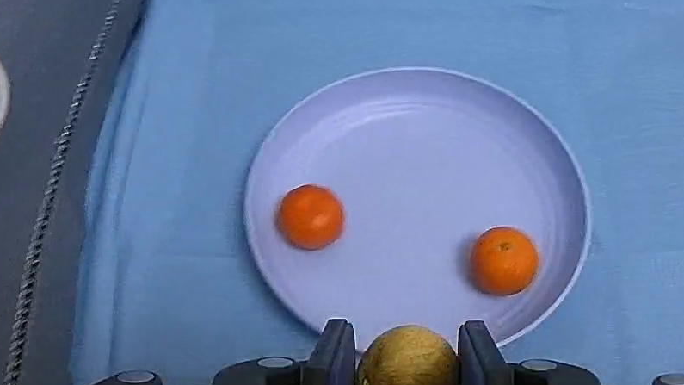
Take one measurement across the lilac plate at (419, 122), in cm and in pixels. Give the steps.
Real span ≈ 20.3 cm
Edge pixels: (243, 205), (589, 205)
Span in pixels = 589 - 243 = 346 px
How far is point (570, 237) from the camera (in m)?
0.367
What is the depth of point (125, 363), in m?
0.314
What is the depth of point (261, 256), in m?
0.339
